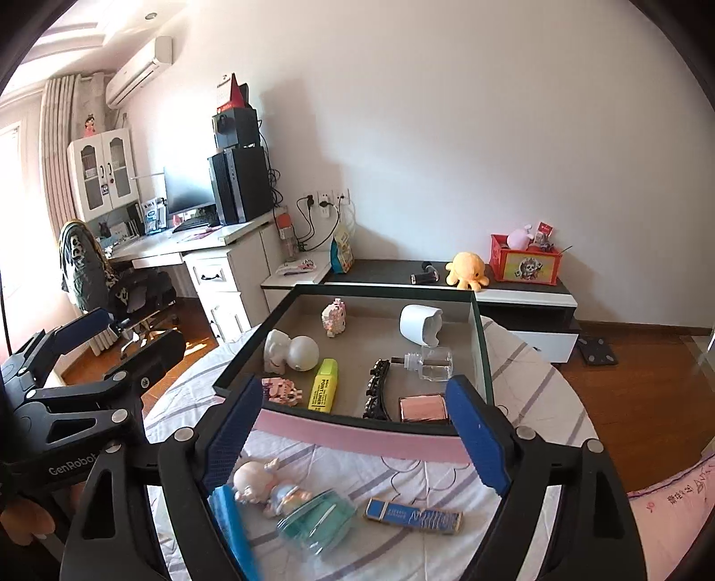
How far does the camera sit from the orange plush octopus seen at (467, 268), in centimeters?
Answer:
Approximately 108.6 centimetres.
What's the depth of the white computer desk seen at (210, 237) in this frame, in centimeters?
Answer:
Roughly 109.6 centimetres from the viewpoint.
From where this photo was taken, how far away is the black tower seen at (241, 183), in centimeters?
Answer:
I'd estimate 112.9 centimetres.
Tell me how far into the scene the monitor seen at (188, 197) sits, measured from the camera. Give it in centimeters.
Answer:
140.2 centimetres, roughly.
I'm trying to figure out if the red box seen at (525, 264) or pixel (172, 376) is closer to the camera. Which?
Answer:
The red box seen at (525, 264) is nearer the lens.
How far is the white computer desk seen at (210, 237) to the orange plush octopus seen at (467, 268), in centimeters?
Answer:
They're about 113.2 centimetres apart.
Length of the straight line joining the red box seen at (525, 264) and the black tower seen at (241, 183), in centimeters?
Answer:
I get 136.5 centimetres.
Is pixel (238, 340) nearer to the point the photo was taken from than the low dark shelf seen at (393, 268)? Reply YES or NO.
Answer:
YES.
